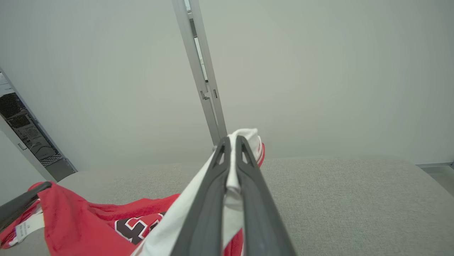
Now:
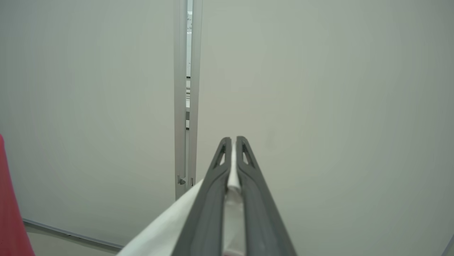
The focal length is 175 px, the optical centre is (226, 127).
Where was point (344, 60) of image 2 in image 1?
out of view
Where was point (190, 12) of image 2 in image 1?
out of view
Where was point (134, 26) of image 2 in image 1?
out of view
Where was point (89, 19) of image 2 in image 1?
out of view
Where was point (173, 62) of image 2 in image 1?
out of view
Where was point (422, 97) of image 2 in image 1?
out of view
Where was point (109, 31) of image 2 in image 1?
out of view
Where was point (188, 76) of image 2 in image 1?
out of view
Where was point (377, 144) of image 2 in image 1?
out of view
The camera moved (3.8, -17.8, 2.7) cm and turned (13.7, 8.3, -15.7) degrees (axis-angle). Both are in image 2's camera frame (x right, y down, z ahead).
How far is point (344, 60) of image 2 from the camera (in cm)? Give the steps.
Match in image 1: out of view, so can't triangulate
Depth ≈ 40.3 cm
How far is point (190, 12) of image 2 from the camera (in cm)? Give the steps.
Match in image 1: out of view, so can't triangulate
Depth ≈ 40.3 cm
